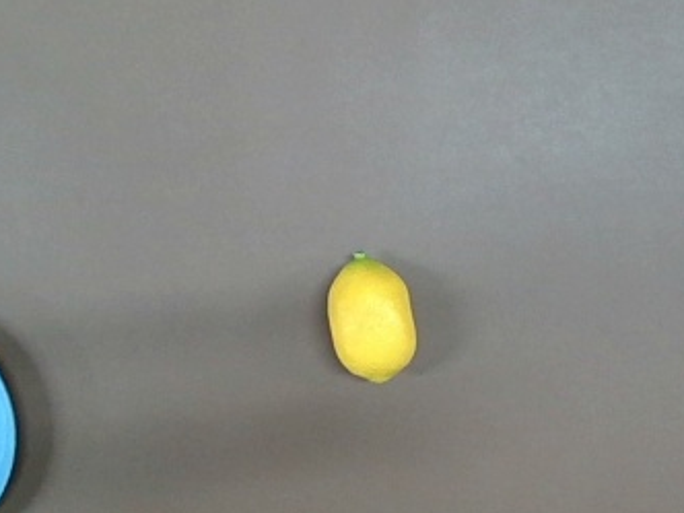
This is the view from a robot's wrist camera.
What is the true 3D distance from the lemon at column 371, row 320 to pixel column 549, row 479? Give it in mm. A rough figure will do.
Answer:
196 mm
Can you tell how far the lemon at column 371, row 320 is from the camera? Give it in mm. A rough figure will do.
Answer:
548 mm
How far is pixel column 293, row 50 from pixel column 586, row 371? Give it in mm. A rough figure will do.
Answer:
322 mm
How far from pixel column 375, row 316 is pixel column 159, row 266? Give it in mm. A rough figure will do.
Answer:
176 mm
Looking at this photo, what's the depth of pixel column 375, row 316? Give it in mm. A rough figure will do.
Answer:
547 mm
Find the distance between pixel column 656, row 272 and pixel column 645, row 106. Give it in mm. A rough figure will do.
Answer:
123 mm
